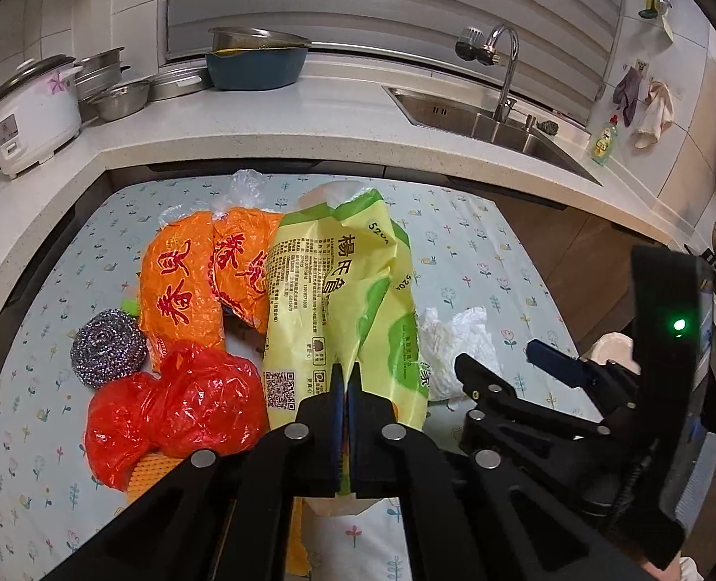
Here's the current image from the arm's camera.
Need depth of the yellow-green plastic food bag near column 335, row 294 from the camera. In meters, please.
0.14 meters
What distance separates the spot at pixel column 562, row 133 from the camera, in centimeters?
90 centimeters
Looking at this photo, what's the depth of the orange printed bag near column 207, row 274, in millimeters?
213 millimeters
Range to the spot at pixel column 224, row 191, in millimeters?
396 millimeters
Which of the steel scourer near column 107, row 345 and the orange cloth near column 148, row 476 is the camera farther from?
The steel scourer
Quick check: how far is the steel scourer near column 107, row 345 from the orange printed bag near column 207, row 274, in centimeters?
11 centimeters
